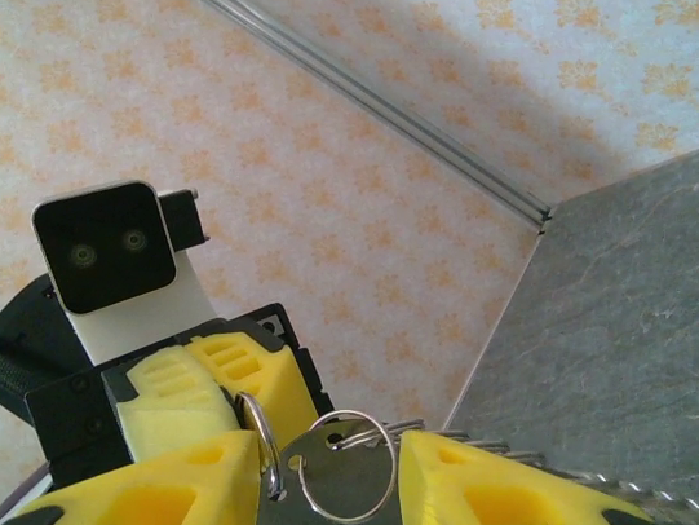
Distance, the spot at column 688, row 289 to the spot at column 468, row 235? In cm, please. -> The 3D distance between the spot at column 688, row 289 and the spot at column 468, row 235 comes to 41.8 cm.
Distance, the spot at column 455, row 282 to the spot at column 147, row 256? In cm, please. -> The 3D distance between the spot at column 455, row 282 and the spot at column 147, row 256 comes to 73.7 cm.
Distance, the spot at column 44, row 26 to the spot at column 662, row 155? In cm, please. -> The 3D distance between the spot at column 44, row 26 and the spot at column 662, row 155 comes to 90.1 cm.
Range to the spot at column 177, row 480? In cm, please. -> The distance from the camera to the spot at column 177, row 480 is 7.0 cm.
